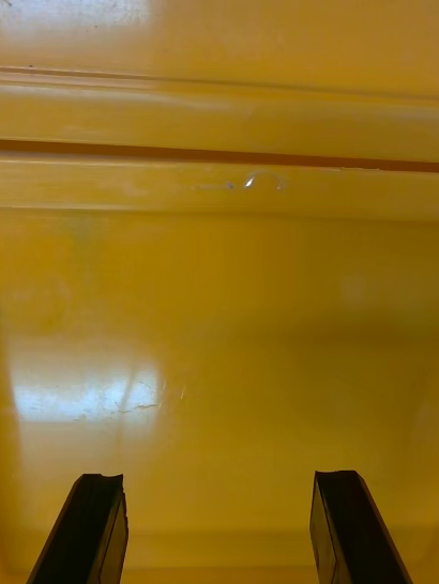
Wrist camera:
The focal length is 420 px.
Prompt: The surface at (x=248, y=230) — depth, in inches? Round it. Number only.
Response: 8

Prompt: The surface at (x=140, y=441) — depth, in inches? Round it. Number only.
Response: 10

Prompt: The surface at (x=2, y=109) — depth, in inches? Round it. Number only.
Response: 4

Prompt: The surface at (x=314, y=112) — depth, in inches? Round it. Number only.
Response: 5

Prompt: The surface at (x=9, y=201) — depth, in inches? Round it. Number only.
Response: 5

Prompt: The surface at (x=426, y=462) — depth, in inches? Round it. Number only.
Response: 10

